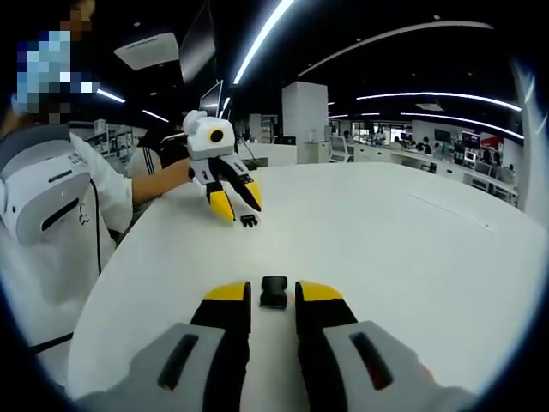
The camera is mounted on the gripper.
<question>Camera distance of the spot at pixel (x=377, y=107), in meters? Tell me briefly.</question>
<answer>I'd say 4.47 m.</answer>
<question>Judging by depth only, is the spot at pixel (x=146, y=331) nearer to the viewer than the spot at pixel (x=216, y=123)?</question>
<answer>yes</answer>
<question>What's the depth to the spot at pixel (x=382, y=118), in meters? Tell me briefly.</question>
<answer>Around 4.59 m.</answer>
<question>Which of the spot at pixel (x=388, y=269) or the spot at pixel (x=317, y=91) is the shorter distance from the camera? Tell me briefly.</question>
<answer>The spot at pixel (x=388, y=269) is closest.</answer>
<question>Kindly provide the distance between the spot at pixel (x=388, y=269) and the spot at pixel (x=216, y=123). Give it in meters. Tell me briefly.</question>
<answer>Roughly 0.32 m.</answer>
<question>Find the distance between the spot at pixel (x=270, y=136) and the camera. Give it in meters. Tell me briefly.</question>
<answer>Around 5.61 m.</answer>
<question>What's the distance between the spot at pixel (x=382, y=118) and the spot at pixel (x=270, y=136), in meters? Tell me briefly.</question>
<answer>It's about 3.78 m.</answer>
